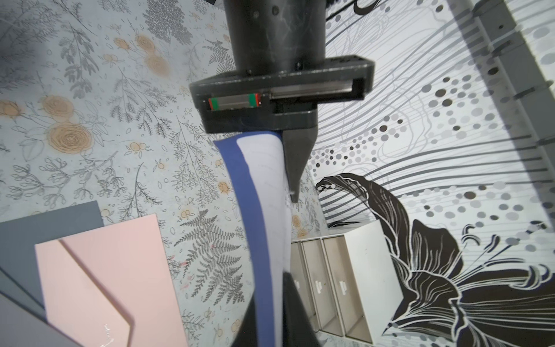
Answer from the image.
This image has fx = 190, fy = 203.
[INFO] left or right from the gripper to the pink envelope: Left
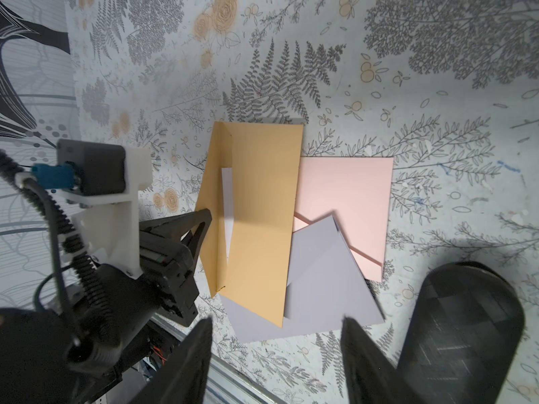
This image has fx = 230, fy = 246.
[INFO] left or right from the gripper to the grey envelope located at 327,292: Right
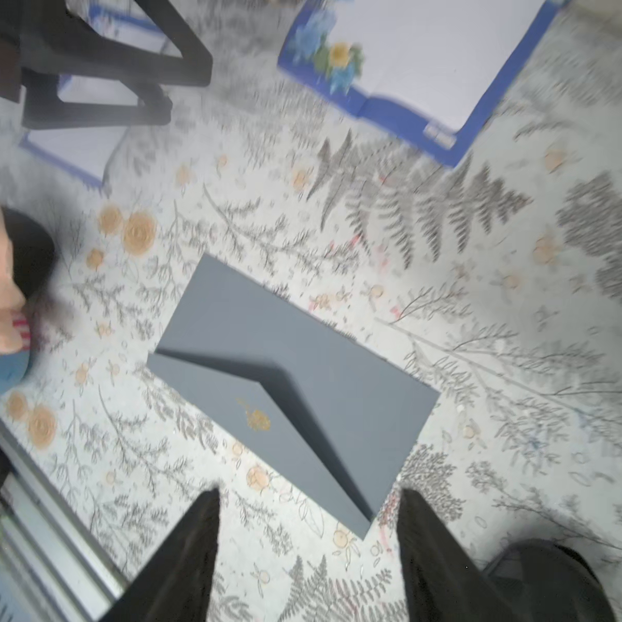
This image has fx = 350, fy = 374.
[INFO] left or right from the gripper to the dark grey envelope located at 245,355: Left
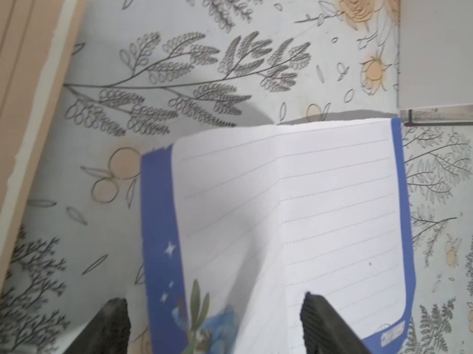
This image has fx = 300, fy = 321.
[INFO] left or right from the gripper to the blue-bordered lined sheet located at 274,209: Right
